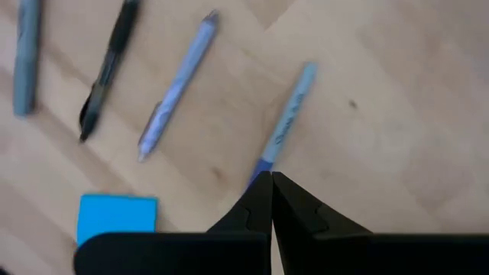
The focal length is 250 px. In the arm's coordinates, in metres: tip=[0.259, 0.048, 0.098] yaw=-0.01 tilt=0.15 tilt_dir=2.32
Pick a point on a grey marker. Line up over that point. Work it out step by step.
Grey marker: at (29, 54)
Going straight down, the gripper lands at: (271, 131)
Gap right in the picture ~ -0.204 m
Gap up in the picture ~ 0.063 m
Picture right, in the arm's axes = (cos(yaw), sin(yaw)) = (cos(-0.01), sin(-0.01)) = (1.000, -0.010)
Picture up, in the arm's axes = (-sin(yaw), cos(yaw)) = (0.010, 1.000)
Move = gap right * picture right + gap up * picture up = -0.204 * (1.000, -0.010) + 0.063 * (0.010, 1.000) = (-0.203, 0.065) m
Goal = tip + move = (0.259, 0.048) + (-0.203, 0.065) = (0.056, 0.113) m
Distance to move = sqrt((-0.203)**2 + 0.065**2) = 0.213 m
Lined up already (within 0.02 m)? 0.213 >= 0.02, so no
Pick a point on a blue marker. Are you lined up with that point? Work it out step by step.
Blue marker: at (265, 163)
Going straight down, the gripper lands at: (271, 131)
Gap right in the picture ~ -0.005 m
Gap up in the picture ~ -0.026 m
Picture right, in the arm's axes = (cos(yaw), sin(yaw)) = (cos(-0.01), sin(-0.01)) = (1.000, -0.010)
Picture up, in the arm's axes = (-sin(yaw), cos(yaw)) = (0.010, 1.000)
Move = gap right * picture right + gap up * picture up = -0.005 * (1.000, -0.010) + (-0.026) * (0.010, 1.000) = (-0.005, -0.026) m
Goal = tip + move = (0.259, 0.048) + (-0.005, -0.026) = (0.254, 0.022) m
Distance to move = sqrt((-0.005)**2 + (-0.026)**2) = 0.026 m
Lined up (within 0.02 m)? 0.026 >= 0.02, so no
